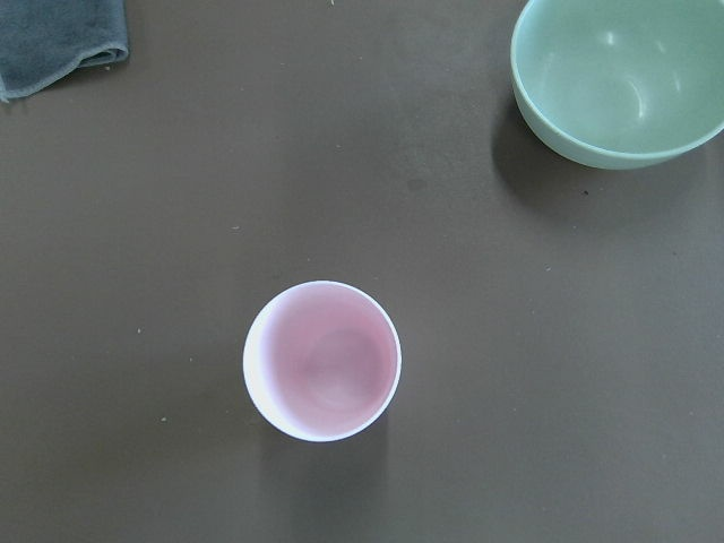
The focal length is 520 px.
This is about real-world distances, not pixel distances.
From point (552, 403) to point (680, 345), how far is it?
0.279 ft

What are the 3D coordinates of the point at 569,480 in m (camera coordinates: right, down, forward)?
(0.120, 0.122, 0.304)

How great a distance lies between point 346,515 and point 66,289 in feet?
0.80

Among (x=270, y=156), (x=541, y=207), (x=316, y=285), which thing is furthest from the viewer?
(x=270, y=156)

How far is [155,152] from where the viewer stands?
1.255ft

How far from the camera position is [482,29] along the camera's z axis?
38.1cm

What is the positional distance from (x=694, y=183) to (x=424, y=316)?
0.640ft

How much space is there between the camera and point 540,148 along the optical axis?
1.164ft

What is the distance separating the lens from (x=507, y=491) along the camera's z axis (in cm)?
30.6

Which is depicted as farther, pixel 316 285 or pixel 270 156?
pixel 270 156

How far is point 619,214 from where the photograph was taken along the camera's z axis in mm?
339

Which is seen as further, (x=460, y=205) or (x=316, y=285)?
(x=460, y=205)

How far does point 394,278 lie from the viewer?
34.3cm

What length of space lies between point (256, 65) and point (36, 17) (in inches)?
7.24

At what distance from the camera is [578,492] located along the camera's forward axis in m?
0.30

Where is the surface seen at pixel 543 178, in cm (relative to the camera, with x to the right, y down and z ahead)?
(12.0, -6.1, 35.0)

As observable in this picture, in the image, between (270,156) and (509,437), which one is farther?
(270,156)

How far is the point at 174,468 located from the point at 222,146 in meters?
0.22

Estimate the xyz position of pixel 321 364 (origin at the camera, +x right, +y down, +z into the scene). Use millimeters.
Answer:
(-26, 60, 331)

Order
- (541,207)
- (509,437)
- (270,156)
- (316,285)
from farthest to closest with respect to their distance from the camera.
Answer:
(270,156) > (541,207) > (509,437) > (316,285)

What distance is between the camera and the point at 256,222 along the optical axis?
362 mm

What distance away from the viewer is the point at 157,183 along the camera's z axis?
376 mm

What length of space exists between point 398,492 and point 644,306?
18.9 cm
